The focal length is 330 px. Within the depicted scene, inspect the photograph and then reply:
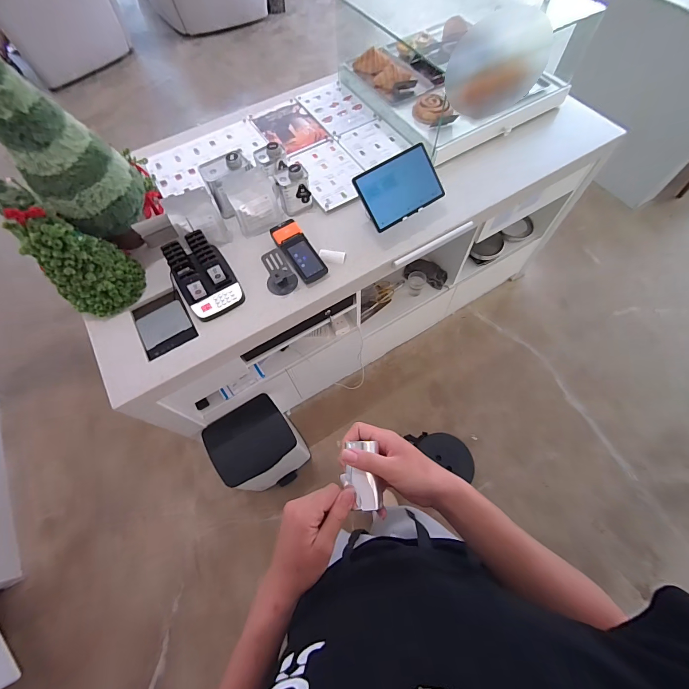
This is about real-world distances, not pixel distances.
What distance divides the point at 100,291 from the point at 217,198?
40.7 centimetres

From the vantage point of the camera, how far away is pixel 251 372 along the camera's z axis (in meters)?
1.133

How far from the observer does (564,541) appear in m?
1.221

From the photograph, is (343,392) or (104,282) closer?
(104,282)

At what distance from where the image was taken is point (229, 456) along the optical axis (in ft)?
3.753

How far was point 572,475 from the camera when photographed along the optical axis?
4.119ft

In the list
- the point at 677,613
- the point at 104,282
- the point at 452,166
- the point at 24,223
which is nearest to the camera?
the point at 677,613

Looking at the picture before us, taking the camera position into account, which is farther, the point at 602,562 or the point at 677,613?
the point at 602,562

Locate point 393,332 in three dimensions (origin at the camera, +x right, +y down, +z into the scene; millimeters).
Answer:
(224, -54, 1519)

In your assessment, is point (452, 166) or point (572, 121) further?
point (572, 121)

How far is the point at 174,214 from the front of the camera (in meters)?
0.881

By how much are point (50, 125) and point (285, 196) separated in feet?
1.719

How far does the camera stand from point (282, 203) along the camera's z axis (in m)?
1.004

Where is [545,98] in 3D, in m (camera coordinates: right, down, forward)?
(0.671, -0.823, 1.114)

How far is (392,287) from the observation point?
1.384 metres

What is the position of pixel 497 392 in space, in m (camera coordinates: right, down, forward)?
(0.680, 0.212, 1.482)

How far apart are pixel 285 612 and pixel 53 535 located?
148.3cm

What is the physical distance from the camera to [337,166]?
1094 mm

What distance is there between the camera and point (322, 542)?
37.7 cm

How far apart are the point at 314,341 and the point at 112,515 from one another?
109.1 centimetres

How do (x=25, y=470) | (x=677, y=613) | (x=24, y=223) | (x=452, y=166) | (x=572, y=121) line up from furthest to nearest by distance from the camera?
(x=25, y=470), (x=572, y=121), (x=452, y=166), (x=24, y=223), (x=677, y=613)

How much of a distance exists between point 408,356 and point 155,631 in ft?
4.657

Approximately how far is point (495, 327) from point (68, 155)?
1590 millimetres
